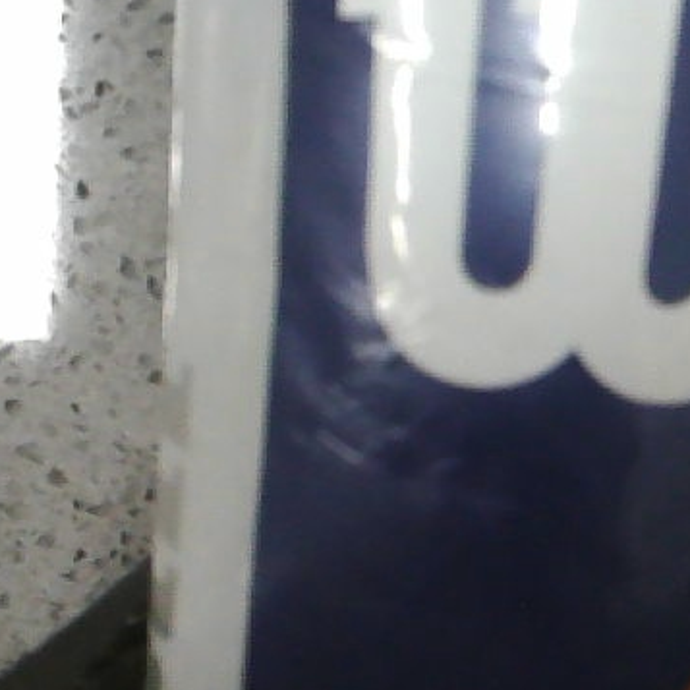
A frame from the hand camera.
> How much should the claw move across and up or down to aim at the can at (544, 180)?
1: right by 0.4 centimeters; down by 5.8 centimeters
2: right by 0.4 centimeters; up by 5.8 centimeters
2
